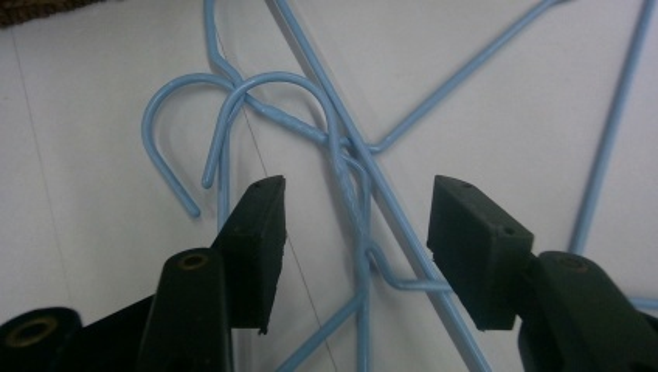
**Question:** From where this photo was taken, how far away is the spot at pixel (95, 292)? Roughly is fine.
**Answer:** The picture puts the spot at pixel (95, 292) at a depth of 137 mm.

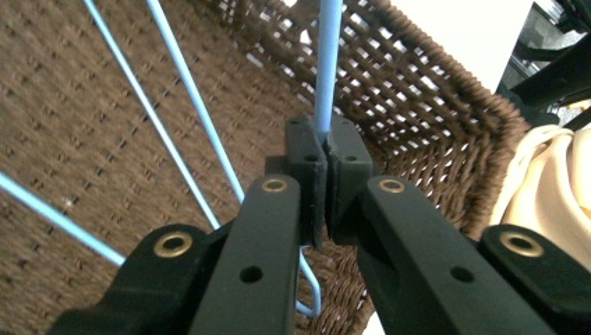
**Question:** From where this photo was taken, how far away is the spot at pixel (159, 59)? Roughly is fine.
**Answer:** The picture puts the spot at pixel (159, 59) at a depth of 226 mm.

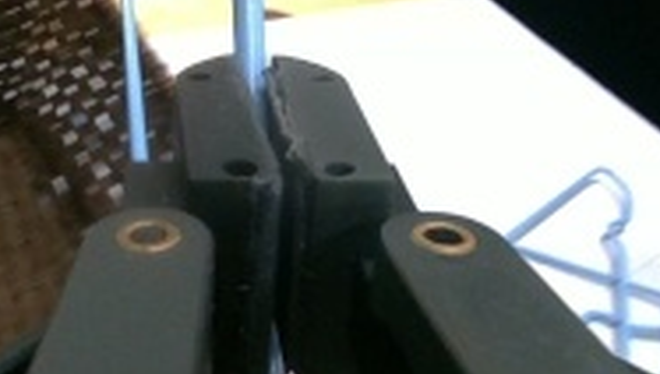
**Question:** From where this photo was taken, how far away is the spot at pixel (442, 248)? Roughly is fine.
**Answer:** The picture puts the spot at pixel (442, 248) at a depth of 82 mm.

